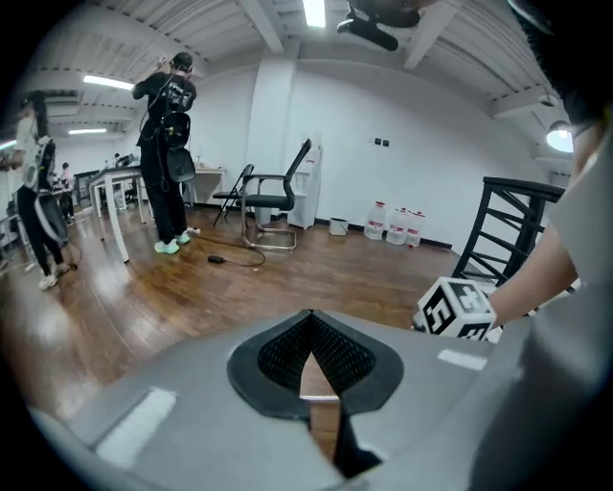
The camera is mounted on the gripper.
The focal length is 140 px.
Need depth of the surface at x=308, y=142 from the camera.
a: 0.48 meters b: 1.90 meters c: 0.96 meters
c
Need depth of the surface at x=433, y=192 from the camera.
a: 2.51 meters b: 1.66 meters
b
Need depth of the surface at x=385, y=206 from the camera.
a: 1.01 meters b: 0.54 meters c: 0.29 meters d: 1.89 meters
d
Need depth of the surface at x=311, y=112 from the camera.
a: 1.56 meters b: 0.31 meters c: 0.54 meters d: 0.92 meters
a
